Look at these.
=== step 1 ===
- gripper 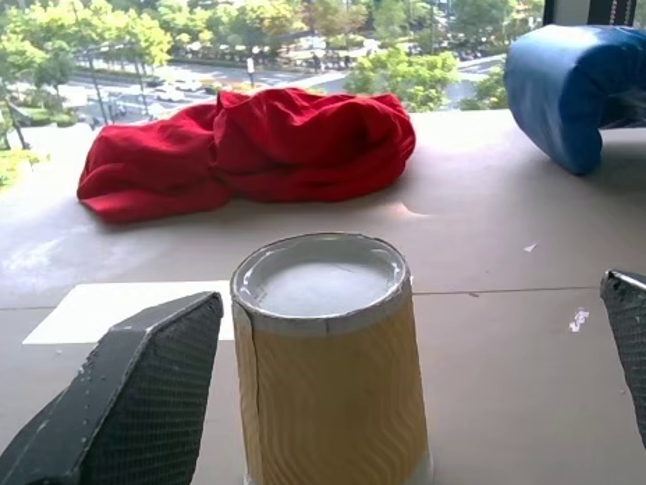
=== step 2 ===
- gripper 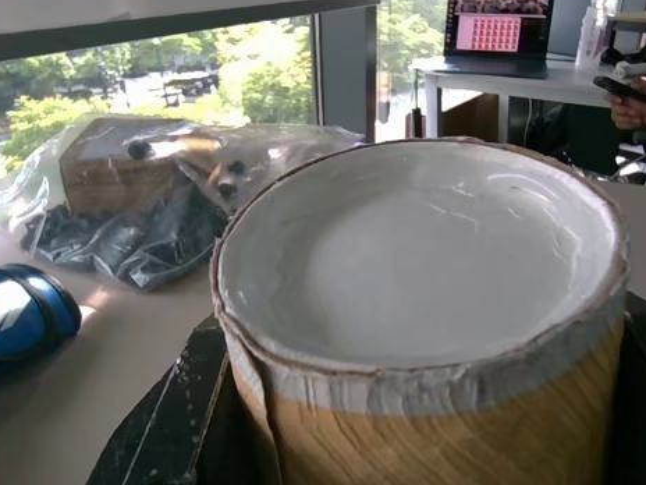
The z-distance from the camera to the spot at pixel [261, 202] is 8.4 cm.
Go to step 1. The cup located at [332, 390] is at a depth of 14.7 cm.
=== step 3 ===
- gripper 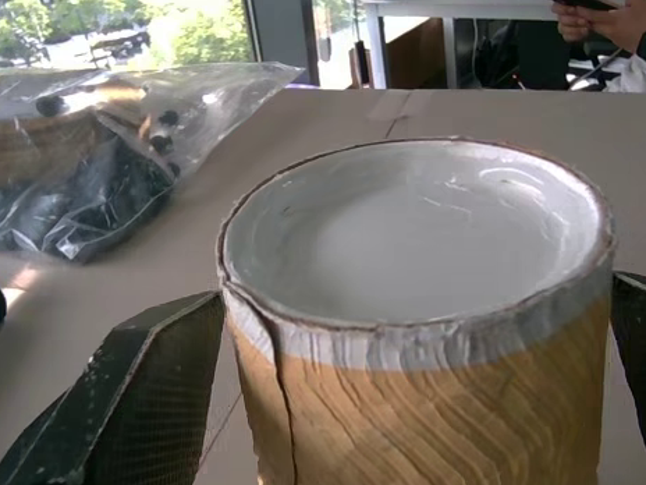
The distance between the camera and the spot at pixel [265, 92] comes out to 58.8 cm.
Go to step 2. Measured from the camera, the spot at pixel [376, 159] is 9.1 cm away.
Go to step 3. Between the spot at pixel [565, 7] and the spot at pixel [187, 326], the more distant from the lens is the spot at pixel [565, 7].
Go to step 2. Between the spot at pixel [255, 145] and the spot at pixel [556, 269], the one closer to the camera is the spot at pixel [556, 269].
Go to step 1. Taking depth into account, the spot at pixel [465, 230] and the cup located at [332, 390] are 26.4 cm apart.
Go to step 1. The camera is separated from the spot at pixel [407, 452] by 16.3 cm.
